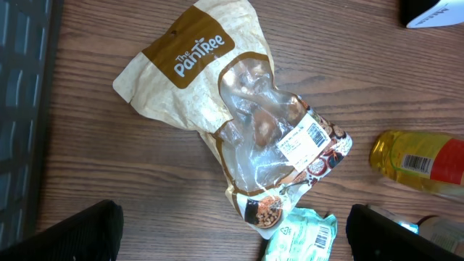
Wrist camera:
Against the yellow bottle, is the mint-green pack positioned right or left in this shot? left
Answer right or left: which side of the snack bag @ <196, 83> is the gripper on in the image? right
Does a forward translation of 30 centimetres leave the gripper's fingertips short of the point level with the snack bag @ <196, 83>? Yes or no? no
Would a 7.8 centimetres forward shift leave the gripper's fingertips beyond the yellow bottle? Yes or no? no
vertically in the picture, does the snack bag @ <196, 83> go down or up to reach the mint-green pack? down
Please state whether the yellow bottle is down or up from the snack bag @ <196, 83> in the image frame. down
